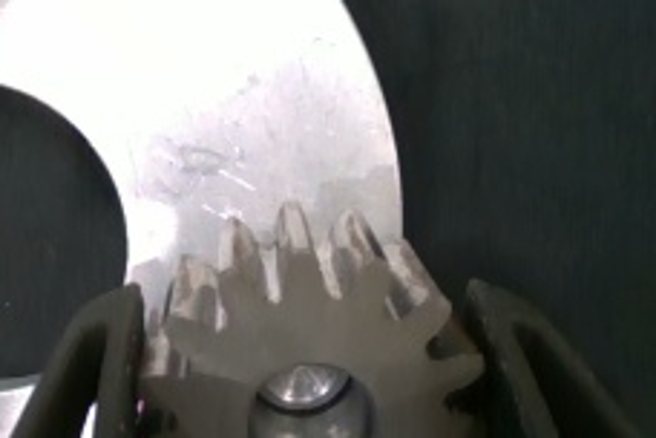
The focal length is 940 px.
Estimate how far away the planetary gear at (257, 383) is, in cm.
10.9
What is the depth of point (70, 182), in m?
0.15
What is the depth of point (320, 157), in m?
0.14
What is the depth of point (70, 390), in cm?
10.5
